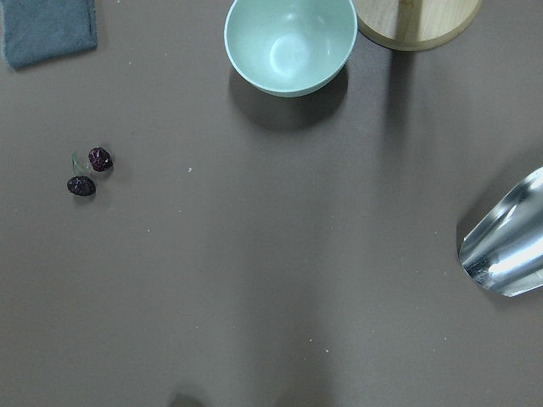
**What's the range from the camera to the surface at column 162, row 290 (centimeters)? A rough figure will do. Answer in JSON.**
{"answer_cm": 44}

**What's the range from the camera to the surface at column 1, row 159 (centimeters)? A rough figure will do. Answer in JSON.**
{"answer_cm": 49}

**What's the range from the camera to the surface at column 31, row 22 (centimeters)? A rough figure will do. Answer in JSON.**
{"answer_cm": 49}

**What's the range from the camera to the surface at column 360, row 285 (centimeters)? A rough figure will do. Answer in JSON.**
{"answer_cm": 41}

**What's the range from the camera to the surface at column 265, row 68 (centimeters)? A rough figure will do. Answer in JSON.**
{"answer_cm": 44}

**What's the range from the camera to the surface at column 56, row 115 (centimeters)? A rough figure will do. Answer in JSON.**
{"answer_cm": 48}

